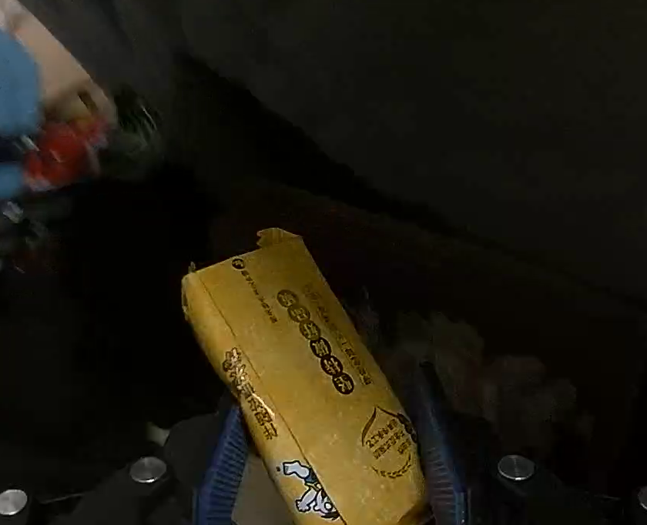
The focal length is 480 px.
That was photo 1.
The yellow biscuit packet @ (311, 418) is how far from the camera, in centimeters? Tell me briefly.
The camera is 9.8 centimeters from the yellow biscuit packet @ (311, 418).

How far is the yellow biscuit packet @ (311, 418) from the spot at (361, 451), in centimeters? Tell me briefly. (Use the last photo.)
Around 1.3 centimeters, point to point.

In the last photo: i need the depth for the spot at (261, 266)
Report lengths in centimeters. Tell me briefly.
11.8 centimeters, roughly.

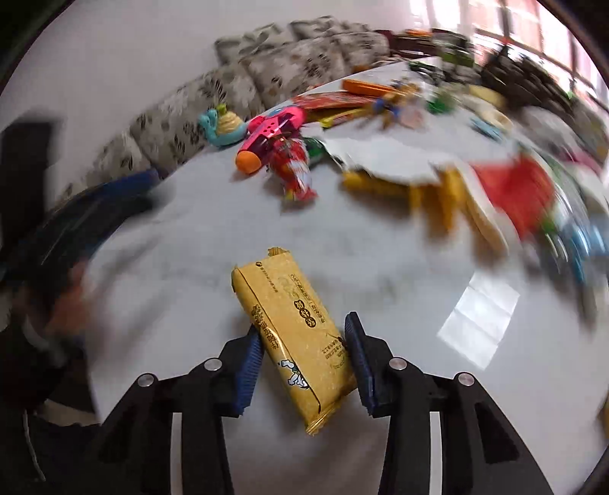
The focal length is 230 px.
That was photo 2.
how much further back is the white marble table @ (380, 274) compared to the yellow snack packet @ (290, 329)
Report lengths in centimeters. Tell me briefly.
That's about 4.3 centimeters.

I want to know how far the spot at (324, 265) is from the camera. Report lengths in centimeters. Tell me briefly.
15.4 centimeters from the camera.

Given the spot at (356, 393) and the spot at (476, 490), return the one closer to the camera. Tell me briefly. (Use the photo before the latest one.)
The spot at (476, 490), by the look of it.

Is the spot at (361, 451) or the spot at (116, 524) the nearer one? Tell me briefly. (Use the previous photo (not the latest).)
That would be the spot at (116, 524).

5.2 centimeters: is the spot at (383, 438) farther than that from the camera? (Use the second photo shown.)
yes

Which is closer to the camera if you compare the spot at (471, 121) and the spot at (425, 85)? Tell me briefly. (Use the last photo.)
The spot at (471, 121) is the nearer one.

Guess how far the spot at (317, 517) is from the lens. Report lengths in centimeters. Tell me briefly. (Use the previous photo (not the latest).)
About 8.9 centimeters.

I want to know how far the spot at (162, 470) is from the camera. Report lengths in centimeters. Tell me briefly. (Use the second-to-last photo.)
I'd say 7.8 centimeters.

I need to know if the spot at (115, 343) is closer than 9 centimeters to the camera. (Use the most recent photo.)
no

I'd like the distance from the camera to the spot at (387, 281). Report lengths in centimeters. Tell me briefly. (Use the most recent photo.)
I'd estimate 13.7 centimeters.

